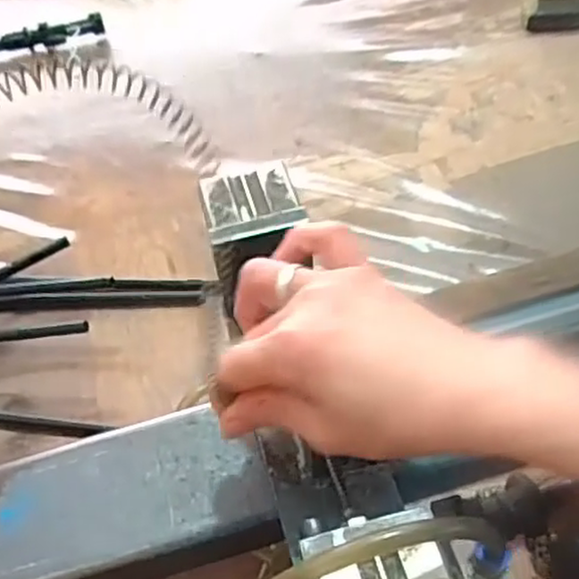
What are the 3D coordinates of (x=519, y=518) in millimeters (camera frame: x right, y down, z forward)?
(104, 104, 310)

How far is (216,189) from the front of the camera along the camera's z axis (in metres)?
0.40

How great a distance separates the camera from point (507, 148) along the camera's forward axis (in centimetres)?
62.6

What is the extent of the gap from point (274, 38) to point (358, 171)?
22.2cm

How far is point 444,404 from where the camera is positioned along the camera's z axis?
0.867ft

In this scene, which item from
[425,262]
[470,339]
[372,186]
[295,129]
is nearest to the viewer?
[470,339]

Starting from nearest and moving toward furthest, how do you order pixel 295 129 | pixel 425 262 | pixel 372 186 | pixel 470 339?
pixel 470 339, pixel 425 262, pixel 372 186, pixel 295 129

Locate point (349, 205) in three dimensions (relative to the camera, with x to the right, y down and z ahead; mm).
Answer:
(50, -69, 601)

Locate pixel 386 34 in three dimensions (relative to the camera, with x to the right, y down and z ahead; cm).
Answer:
(9.8, -25.5, 74.4)

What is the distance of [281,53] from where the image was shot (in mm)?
745

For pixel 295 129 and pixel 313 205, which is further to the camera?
pixel 295 129

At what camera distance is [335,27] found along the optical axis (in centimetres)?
76.1

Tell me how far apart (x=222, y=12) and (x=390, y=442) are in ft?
2.15

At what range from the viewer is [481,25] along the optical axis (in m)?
0.73

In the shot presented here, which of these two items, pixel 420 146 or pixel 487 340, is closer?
pixel 487 340

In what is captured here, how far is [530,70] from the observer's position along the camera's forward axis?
68.0cm

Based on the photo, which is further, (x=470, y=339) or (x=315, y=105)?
(x=315, y=105)

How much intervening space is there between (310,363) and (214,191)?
0.527 ft

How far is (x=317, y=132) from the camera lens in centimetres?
66.9

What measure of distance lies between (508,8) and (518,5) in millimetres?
10

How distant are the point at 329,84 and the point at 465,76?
0.419 ft

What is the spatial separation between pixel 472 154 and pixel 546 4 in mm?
217

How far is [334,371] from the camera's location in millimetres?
272
